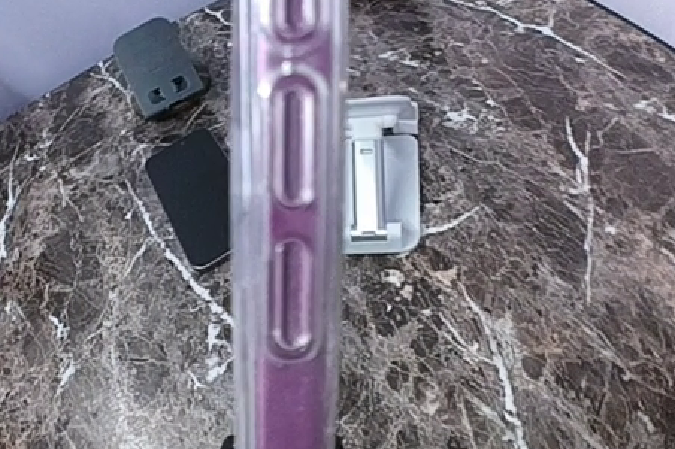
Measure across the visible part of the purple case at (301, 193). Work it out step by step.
Real size ≈ 1.1 cm
Endpoints: (231, 192), (342, 195)
Apparent size = √((342 − 231)² + (195 − 192)²) = 111 px
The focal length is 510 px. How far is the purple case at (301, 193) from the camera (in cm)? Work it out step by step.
Depth = focal length × real size / apparent size = 510 × 1.1 / 111 = 5.1 cm
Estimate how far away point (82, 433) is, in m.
0.319
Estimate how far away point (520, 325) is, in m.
0.288
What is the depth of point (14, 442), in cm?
32.5
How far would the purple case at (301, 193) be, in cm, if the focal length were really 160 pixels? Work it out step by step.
Depth = focal length × real size / apparent size = 160 × 1.1 / 111 = 1.6 cm
